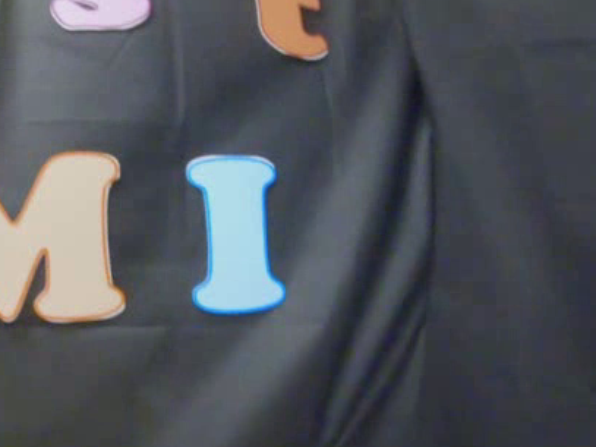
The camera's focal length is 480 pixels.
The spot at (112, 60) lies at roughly 81.0 cm from the camera.
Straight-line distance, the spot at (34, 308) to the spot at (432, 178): 96.6 cm.
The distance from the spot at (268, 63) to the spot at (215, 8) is 18.2 cm.
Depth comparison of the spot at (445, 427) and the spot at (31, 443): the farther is the spot at (445, 427).
